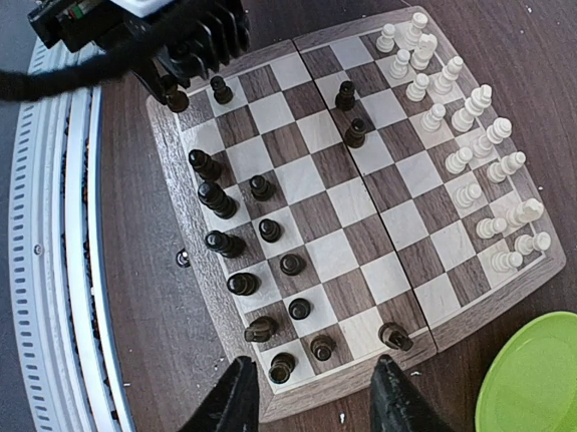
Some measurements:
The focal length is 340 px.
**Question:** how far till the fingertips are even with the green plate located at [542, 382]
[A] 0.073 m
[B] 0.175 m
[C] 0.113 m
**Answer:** A

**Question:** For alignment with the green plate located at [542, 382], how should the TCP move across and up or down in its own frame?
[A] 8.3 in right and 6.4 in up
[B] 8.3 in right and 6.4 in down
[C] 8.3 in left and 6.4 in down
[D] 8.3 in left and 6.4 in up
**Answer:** B

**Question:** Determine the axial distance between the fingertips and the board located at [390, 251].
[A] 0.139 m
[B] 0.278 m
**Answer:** A

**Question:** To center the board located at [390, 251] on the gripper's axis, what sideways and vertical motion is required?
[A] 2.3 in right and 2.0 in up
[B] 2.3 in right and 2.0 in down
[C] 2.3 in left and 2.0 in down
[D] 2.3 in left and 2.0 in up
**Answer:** B

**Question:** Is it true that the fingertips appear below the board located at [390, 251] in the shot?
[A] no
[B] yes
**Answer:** B

